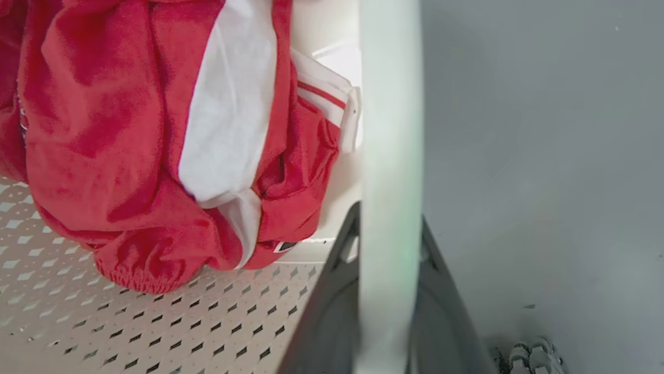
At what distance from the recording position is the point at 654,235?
36.6 cm

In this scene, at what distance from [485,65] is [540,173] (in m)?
0.129

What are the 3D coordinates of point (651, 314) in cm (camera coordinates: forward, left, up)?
(38.2, -34.4, -13.8)

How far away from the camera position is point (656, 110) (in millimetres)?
346

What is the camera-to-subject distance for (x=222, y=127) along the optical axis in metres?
0.247

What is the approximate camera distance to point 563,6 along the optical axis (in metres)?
0.362

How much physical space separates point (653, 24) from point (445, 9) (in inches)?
7.84

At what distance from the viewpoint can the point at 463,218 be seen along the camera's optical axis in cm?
44.4

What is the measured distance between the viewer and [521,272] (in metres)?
0.430

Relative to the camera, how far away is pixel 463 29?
401 mm

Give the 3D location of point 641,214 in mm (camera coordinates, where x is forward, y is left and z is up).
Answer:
(368, -317, -29)

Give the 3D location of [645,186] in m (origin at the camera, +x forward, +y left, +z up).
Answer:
(0.361, -0.316, 0.001)

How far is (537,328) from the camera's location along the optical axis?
1.433 feet

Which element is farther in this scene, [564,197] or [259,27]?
[564,197]

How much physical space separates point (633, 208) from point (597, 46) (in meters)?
0.169

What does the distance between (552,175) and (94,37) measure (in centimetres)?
40.6

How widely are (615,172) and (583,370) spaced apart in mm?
236

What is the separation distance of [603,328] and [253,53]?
1.492 ft

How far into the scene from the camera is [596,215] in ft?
1.263

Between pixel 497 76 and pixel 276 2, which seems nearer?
pixel 276 2

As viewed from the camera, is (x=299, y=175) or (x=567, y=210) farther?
(x=567, y=210)
